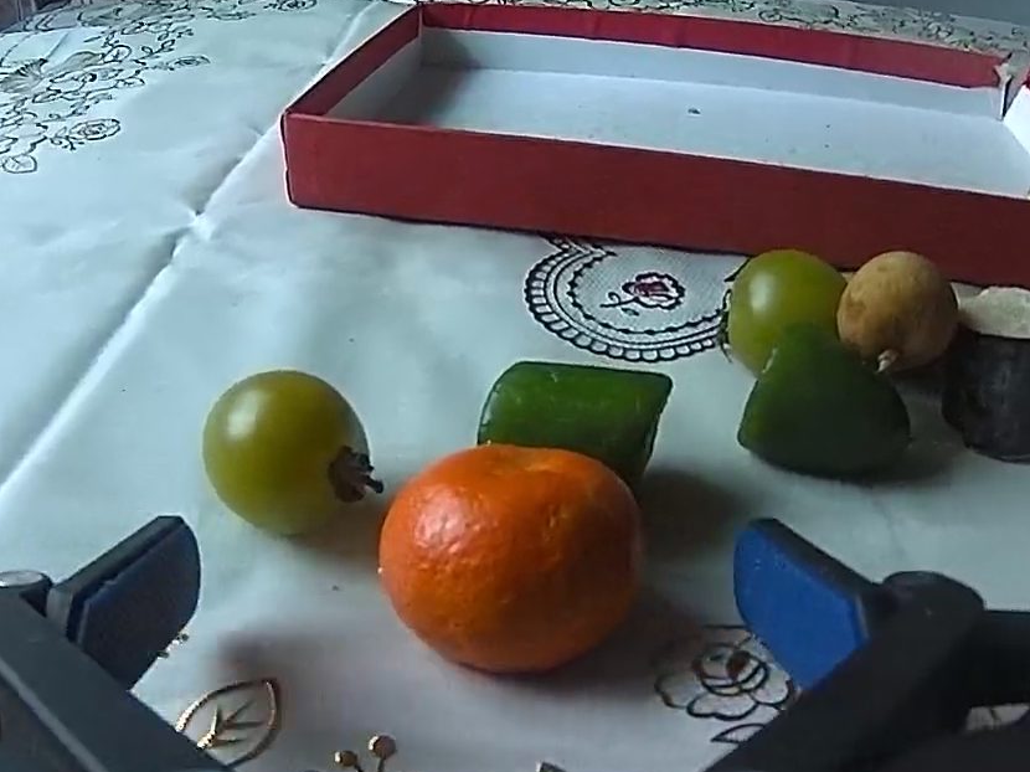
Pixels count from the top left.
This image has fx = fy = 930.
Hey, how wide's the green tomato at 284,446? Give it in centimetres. 3.2 cm.
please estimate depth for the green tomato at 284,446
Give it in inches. 6.8 in.
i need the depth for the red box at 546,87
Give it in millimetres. 426 mm.
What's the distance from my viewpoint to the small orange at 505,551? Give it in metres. 0.138 m.
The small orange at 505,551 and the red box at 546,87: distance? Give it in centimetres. 32.1 cm.
